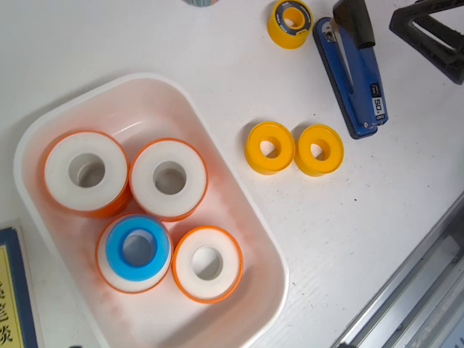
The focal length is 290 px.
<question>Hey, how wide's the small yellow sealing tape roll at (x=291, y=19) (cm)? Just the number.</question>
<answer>5.2</answer>
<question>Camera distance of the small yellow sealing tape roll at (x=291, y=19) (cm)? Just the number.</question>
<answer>37.6</answer>
